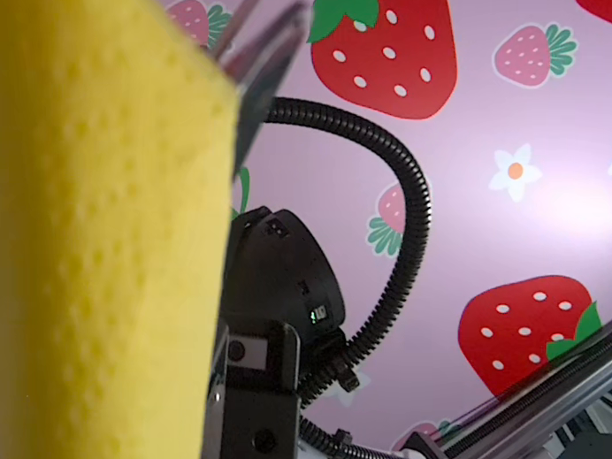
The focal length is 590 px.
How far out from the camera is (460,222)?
77.0 cm

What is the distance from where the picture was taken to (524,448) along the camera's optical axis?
861 millimetres

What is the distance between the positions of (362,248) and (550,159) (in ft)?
0.77

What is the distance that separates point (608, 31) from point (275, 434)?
70.3cm

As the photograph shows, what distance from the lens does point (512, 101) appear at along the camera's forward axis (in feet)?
2.47

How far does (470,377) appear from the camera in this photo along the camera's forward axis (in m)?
0.83

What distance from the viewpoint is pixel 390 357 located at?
0.79 m

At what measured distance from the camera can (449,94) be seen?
2.383 ft

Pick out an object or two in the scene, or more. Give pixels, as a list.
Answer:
- napkin (81, 187)

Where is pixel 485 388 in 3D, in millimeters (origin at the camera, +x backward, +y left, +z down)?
(-840, -195, 172)

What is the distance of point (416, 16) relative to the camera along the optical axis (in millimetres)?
693

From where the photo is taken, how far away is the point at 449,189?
0.76m

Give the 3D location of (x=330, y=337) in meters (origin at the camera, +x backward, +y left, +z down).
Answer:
(-0.292, -0.006, 0.045)

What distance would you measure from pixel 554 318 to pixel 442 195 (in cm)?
20.6
